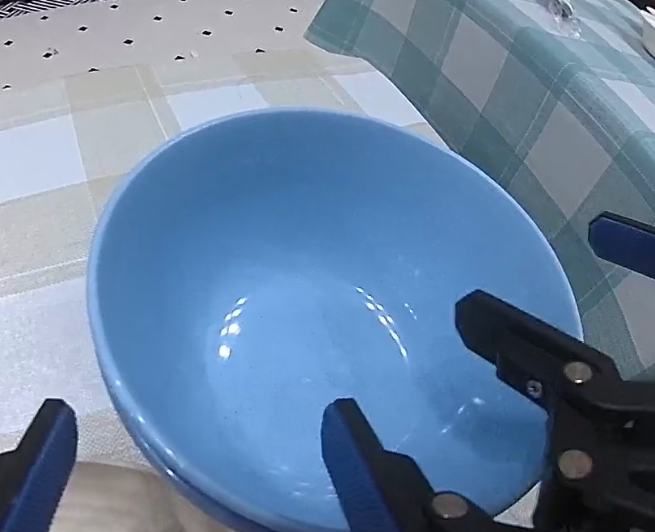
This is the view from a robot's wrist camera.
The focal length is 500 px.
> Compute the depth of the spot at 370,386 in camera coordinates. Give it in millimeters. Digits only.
197
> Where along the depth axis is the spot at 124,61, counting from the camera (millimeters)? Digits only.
959
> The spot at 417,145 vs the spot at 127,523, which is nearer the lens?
spot at 127,523
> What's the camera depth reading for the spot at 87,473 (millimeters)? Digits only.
160
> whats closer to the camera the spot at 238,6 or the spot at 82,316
spot at 82,316
